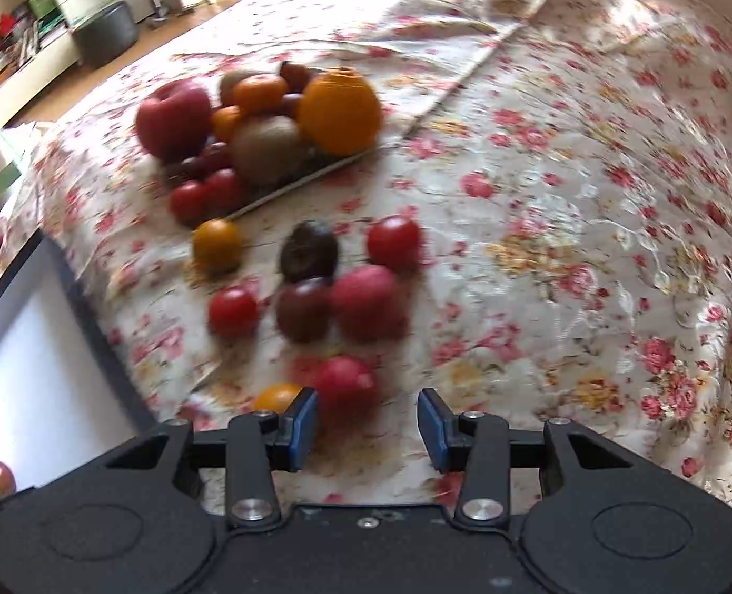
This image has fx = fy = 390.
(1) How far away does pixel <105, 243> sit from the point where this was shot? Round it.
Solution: 11 inches
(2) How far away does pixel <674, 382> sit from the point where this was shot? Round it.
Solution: 7 inches
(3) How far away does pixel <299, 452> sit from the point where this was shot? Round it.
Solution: 4 inches
